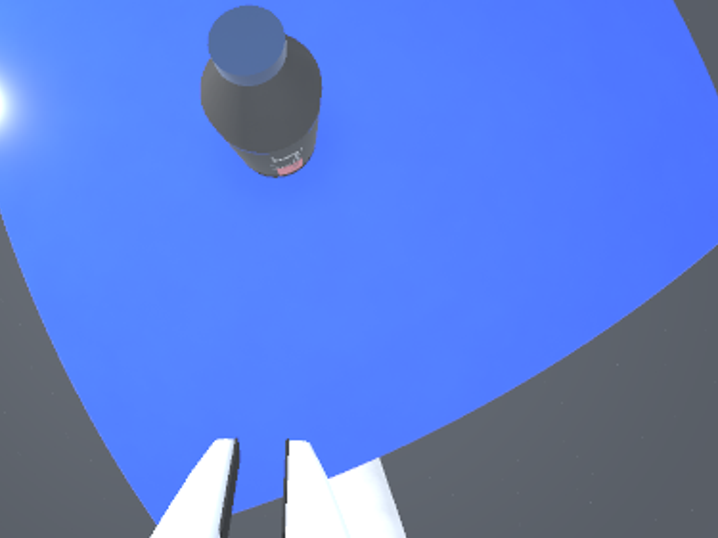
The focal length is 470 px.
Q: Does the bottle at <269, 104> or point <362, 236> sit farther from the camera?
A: point <362, 236>
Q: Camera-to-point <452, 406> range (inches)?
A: around 15.3 inches
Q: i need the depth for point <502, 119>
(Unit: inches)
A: around 14.7 inches
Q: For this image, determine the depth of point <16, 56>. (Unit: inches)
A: around 12.5 inches
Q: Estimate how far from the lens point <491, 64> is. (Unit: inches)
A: around 14.5 inches
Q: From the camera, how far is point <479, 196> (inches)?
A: around 14.8 inches
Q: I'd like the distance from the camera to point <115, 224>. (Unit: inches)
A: around 13.5 inches
